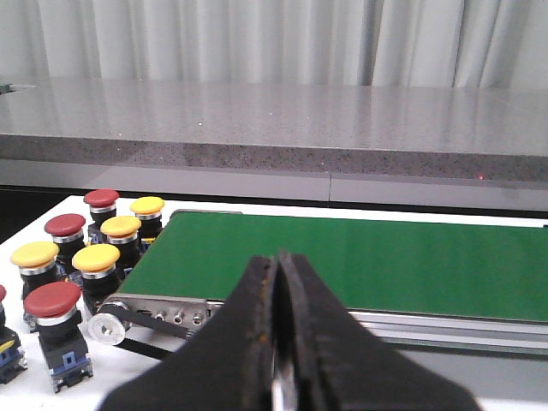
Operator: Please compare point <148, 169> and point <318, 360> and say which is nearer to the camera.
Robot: point <318, 360>
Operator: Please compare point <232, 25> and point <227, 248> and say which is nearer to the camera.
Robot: point <227, 248>
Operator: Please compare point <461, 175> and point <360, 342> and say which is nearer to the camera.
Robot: point <360, 342>
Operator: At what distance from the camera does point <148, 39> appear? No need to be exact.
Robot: about 1200 millimetres
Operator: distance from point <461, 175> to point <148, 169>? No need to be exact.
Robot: about 461 millimetres
